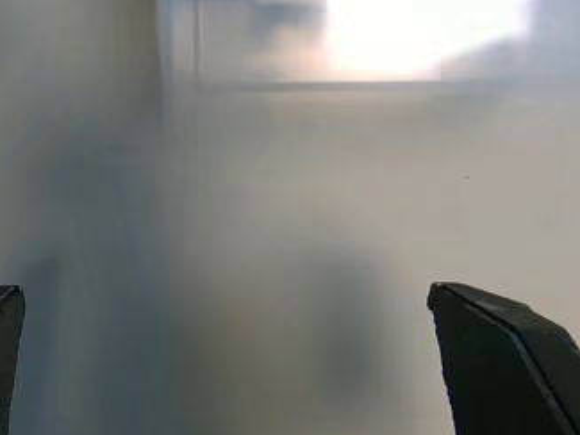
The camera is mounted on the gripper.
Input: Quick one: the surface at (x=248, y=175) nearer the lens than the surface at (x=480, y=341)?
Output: no
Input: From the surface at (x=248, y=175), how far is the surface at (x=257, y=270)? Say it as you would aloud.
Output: three centimetres
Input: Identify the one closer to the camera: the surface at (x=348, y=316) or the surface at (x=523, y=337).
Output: the surface at (x=523, y=337)
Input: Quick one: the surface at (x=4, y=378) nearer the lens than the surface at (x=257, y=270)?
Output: yes
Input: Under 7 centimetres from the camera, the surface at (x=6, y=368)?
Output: no
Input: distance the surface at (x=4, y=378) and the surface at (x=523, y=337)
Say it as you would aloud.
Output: eight centimetres
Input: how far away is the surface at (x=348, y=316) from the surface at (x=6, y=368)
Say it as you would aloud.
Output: eleven centimetres
